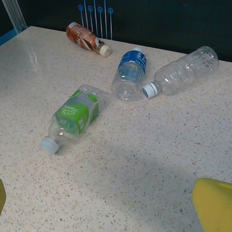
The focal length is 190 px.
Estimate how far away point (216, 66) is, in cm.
40.0
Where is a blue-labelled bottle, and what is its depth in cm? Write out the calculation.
Location: (130, 72)
Opposite edges: (116, 73), (143, 77)
Span in pixels = √((143 - 116)² + (77 - 73)²) = 27 px
True span ≈ 6.3 cm
Depth = focal length × true span / span in pixels = 190 × 6.3 / 27 = 44.3 cm
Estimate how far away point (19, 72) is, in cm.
56.4
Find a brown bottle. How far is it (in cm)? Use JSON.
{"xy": [84, 36], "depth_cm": 56.1}
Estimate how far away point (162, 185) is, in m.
0.306
